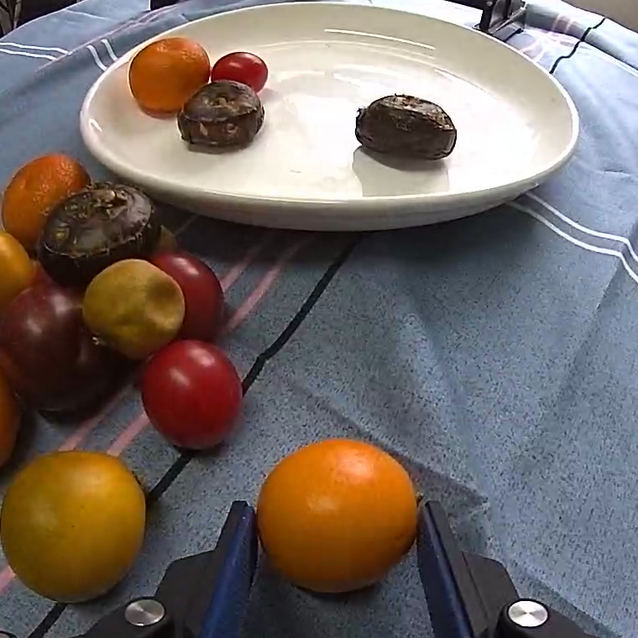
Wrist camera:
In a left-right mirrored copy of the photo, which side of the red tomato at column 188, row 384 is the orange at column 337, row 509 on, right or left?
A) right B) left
B
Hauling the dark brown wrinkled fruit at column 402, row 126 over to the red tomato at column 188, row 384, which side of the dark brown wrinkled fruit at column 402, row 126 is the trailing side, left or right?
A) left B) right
B
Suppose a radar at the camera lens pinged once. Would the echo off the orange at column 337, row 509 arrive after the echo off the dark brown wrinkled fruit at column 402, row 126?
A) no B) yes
A
